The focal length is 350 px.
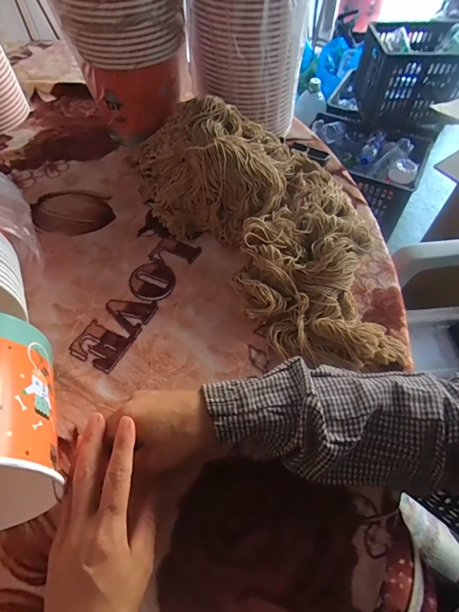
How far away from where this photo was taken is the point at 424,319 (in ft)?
2.592

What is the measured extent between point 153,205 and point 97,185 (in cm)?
10.6

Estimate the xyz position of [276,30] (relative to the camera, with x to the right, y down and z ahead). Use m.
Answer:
(0.062, -0.359, 0.461)

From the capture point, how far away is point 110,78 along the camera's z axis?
51.4cm

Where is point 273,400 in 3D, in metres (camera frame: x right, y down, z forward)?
(0.038, 0.081, 0.302)

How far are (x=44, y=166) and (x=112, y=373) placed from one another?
1.313 feet

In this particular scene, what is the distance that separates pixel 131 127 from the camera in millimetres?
581

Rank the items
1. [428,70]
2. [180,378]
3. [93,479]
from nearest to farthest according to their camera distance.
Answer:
[93,479] → [180,378] → [428,70]

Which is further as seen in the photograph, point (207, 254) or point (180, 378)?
point (207, 254)

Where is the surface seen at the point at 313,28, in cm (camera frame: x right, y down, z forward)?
(51.0, -169.0, 215.1)

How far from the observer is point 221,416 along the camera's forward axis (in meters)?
0.293

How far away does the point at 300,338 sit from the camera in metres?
0.393

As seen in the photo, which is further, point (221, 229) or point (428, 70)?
point (428, 70)

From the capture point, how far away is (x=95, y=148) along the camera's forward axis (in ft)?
1.967

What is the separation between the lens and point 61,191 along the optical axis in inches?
21.60

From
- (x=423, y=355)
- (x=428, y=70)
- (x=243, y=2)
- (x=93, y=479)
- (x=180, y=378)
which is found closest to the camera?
(x=93, y=479)

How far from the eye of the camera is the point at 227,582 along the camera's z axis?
28.9 cm

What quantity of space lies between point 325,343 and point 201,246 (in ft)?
0.689

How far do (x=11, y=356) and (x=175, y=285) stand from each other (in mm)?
209

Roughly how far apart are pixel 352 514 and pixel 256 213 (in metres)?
0.349

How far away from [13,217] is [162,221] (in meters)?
0.179

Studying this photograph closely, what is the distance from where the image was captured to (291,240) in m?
0.431

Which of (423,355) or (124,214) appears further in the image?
(423,355)
